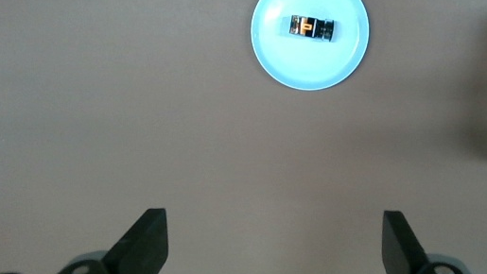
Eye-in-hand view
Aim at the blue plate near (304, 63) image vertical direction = up
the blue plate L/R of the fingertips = right
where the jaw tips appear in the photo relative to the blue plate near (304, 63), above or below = below
